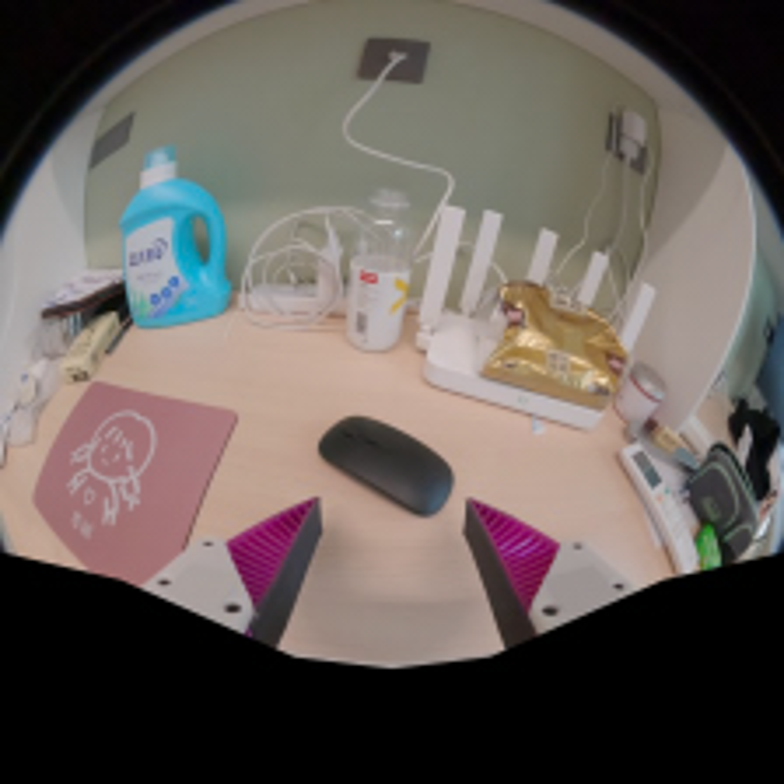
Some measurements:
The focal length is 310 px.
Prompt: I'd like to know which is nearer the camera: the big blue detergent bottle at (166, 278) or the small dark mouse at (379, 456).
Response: The small dark mouse

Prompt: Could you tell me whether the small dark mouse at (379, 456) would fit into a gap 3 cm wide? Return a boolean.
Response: False

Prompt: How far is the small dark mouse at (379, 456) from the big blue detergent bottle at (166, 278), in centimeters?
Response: 37.2 cm

